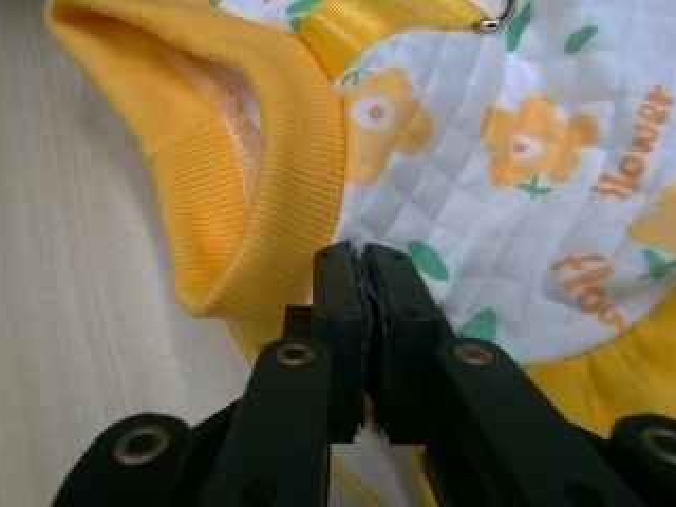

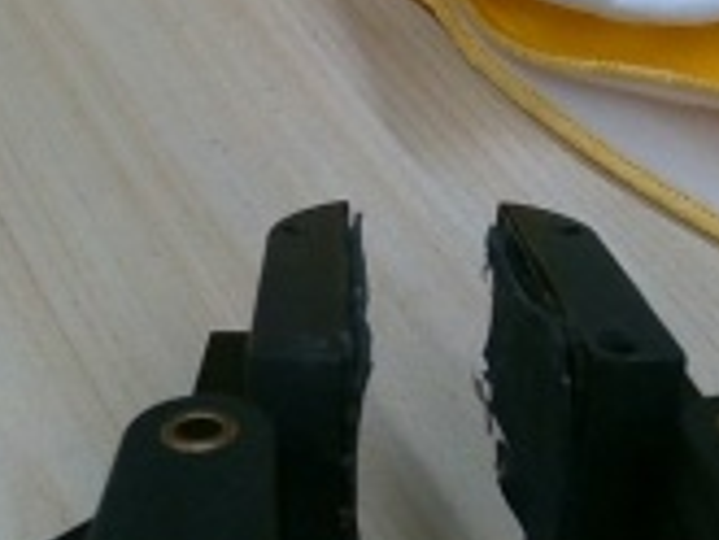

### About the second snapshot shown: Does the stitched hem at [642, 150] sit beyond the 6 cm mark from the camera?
Yes.

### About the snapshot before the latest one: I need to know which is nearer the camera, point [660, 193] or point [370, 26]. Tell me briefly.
Looks like point [660, 193].

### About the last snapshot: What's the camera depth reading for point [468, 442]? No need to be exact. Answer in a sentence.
I'd estimate 13 cm.

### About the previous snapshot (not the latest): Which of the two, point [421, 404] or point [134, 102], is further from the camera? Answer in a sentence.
Point [134, 102] is farther.

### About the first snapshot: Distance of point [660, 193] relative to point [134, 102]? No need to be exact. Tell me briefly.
About 12 cm apart.

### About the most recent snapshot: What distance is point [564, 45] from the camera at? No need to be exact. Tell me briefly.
Approximately 15 cm.

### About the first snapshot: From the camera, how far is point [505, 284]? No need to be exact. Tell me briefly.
10 cm.

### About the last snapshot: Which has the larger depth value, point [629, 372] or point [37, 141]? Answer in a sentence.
My answer is point [37, 141].

